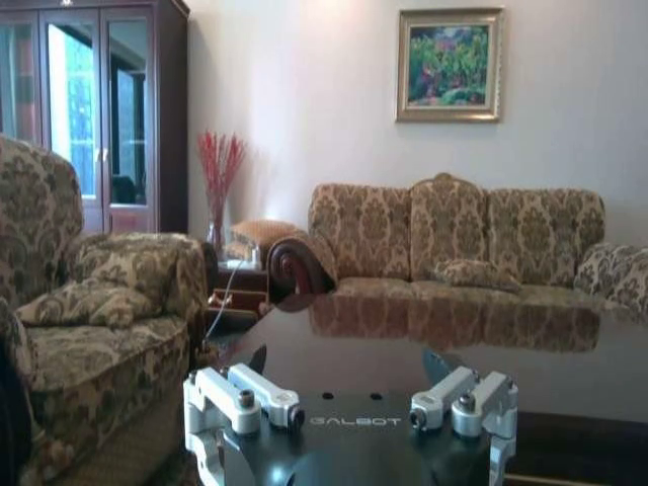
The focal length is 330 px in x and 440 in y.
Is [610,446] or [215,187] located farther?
[215,187]

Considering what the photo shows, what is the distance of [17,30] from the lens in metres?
2.60

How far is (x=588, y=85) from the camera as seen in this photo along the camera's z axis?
8.164 feet

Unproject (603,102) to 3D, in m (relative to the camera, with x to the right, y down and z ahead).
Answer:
(2.101, -0.808, 2.480)

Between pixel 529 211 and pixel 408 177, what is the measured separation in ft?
2.88

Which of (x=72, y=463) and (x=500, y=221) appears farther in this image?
(x=500, y=221)

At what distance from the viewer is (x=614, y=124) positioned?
2477 mm

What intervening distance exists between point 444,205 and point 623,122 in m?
1.48

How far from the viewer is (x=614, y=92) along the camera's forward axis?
2.47 m

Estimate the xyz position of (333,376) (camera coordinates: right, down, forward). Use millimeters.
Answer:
(11, 202, 670)

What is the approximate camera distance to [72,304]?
112.0 centimetres

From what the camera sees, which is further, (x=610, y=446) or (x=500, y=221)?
(x=500, y=221)

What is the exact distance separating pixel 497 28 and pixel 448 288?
1704 millimetres

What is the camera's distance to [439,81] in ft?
8.55

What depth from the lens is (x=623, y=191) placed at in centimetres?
248.1

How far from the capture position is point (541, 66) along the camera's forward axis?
252.1cm

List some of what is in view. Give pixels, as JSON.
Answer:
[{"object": "tabletop", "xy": [425, 354]}]

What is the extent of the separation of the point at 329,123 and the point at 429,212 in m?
1.00
